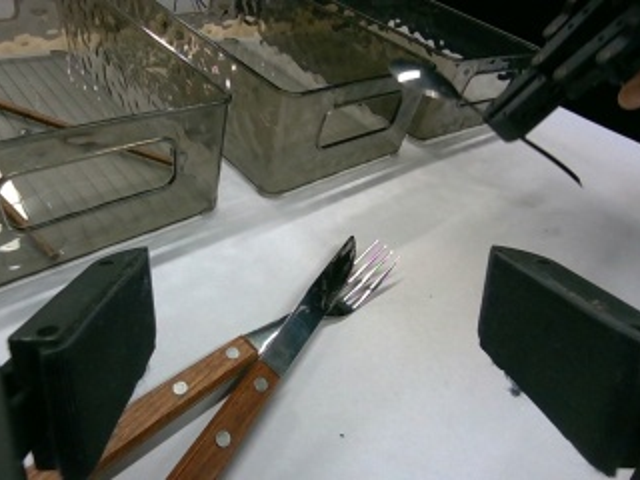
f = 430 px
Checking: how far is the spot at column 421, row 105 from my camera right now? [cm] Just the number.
38.0
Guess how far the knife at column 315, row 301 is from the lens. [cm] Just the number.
22.3
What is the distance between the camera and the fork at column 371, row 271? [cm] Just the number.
26.5
